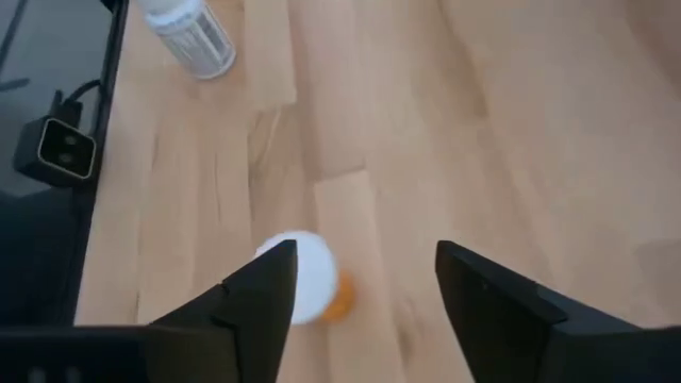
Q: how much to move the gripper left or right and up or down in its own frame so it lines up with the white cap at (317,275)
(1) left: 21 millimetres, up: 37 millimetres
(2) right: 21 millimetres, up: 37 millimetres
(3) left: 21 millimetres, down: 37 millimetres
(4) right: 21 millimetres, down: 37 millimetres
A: 3
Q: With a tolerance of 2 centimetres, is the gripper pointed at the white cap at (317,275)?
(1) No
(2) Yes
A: 1
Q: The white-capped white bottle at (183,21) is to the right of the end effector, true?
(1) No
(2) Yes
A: 1
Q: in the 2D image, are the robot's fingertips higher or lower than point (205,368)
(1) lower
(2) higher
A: 2
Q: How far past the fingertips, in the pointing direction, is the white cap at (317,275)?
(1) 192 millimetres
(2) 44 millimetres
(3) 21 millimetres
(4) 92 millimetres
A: 2
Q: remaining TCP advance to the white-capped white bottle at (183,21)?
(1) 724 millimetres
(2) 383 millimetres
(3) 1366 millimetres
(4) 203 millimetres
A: 4
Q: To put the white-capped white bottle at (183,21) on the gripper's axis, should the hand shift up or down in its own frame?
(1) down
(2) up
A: 2
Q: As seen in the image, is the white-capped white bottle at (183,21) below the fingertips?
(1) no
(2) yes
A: 1
